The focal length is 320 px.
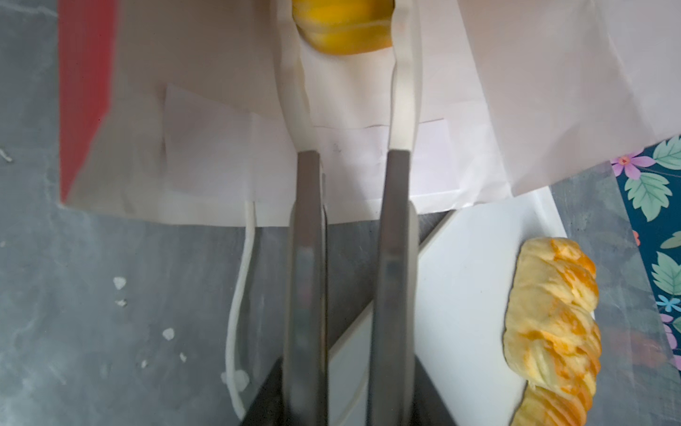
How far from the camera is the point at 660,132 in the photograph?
0.428ft

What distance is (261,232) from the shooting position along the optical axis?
0.521 ft

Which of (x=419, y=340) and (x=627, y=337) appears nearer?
(x=419, y=340)

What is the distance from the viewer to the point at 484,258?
0.25m

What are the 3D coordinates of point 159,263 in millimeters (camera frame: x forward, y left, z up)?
(134, 75, -19)

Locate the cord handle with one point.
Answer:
[244, 269]

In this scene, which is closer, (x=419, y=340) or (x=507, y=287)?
(x=419, y=340)

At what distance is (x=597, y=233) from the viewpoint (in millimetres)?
395

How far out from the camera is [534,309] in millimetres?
247

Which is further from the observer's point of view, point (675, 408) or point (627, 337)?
point (675, 408)

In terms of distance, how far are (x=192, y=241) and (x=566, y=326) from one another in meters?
0.25

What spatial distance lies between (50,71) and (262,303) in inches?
4.80

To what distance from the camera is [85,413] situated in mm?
121

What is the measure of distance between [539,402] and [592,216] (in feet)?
0.82

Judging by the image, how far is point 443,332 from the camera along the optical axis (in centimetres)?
22.1

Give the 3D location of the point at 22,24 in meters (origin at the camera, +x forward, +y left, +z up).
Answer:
(0.113, 0.115, 0.064)

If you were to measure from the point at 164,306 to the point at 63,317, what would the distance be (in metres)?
0.03

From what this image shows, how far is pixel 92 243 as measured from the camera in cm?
12.3
